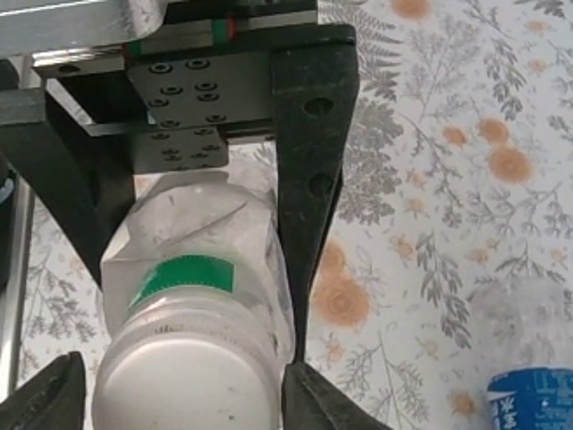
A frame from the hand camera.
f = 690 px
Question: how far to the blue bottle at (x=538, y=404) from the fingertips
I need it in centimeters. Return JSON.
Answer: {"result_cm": 39.1}

